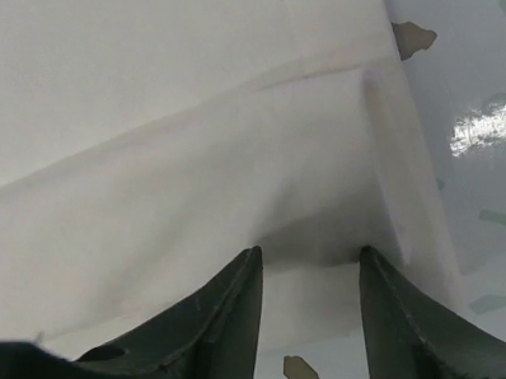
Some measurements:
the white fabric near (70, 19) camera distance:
5.7 inches
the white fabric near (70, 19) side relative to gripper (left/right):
left
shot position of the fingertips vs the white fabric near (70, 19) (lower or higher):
lower
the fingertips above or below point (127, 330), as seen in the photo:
above
